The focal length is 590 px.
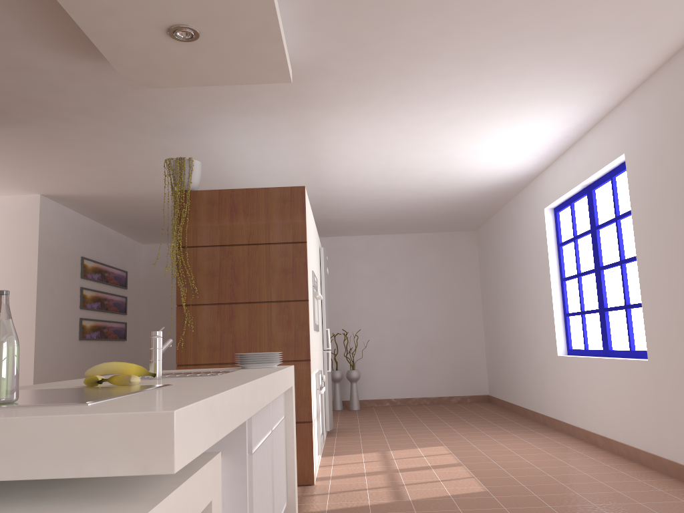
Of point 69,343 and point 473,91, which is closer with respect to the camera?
point 473,91

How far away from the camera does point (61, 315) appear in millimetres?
6263

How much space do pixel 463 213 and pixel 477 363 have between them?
2.36 m

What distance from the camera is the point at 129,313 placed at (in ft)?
26.9

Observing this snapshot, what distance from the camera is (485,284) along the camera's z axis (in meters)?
8.40

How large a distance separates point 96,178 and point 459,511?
167 inches

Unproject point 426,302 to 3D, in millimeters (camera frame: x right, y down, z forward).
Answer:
(1243, 683, 8713)

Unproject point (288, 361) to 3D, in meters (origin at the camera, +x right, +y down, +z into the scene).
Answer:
(-0.36, 0.70, 3.97)

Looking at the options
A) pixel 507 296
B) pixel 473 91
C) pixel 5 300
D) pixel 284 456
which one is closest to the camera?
pixel 5 300

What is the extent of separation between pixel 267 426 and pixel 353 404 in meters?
5.99

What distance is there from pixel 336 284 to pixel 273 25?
6223mm

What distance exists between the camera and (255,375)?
2136mm

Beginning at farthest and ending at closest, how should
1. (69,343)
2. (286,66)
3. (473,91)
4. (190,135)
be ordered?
1. (69,343)
2. (190,135)
3. (473,91)
4. (286,66)

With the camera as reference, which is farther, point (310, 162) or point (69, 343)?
point (69, 343)

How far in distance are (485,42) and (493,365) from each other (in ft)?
18.8

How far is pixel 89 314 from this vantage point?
6944 millimetres

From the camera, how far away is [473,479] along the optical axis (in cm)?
383

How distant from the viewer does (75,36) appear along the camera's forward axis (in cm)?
301

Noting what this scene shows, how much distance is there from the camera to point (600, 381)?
4691mm

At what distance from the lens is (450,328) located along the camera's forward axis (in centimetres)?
865

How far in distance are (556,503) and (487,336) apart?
17.5ft

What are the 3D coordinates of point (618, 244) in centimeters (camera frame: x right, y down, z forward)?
(210, -9, 450)

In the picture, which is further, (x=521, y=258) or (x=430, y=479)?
(x=521, y=258)
